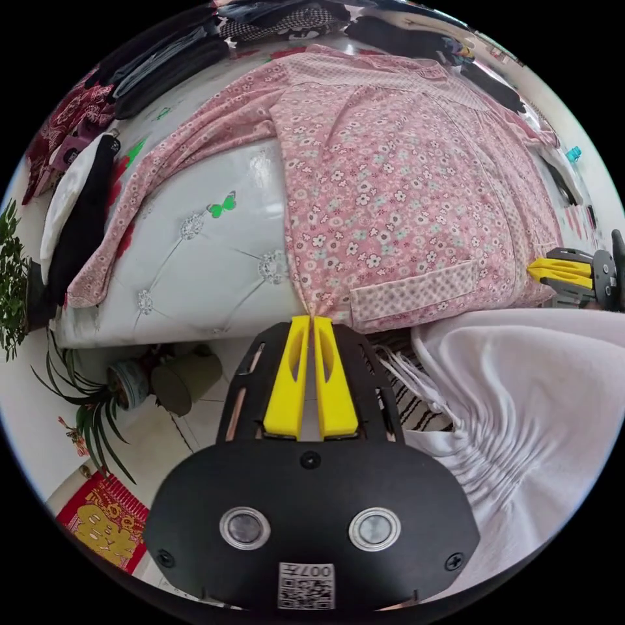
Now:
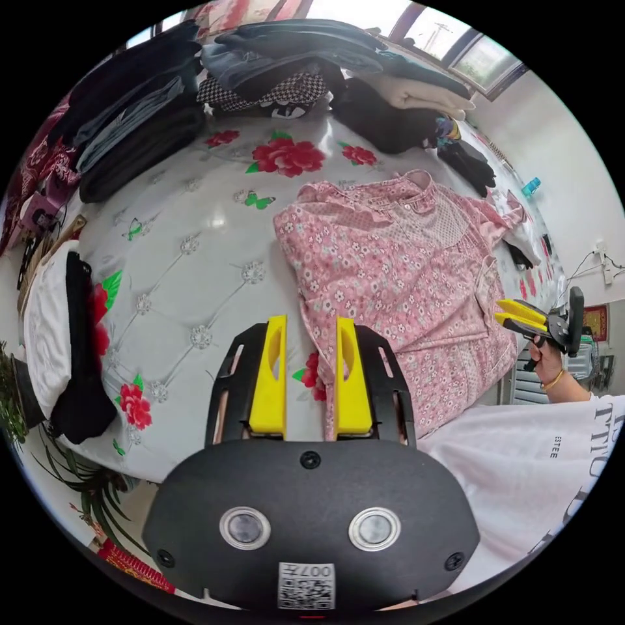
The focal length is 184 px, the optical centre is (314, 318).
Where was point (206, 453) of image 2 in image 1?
on the gripper
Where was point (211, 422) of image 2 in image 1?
on the gripper
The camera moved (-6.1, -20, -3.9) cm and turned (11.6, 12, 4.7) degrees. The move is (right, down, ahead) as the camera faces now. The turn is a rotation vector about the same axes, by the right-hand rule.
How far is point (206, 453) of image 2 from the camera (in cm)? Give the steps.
Same point in image 1: it moves with the camera, so can't triangulate
Depth by eye ≈ 4.4 cm
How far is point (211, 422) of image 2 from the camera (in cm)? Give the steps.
Same point in image 1: it moves with the camera, so can't triangulate
Depth by eye ≈ 6.0 cm
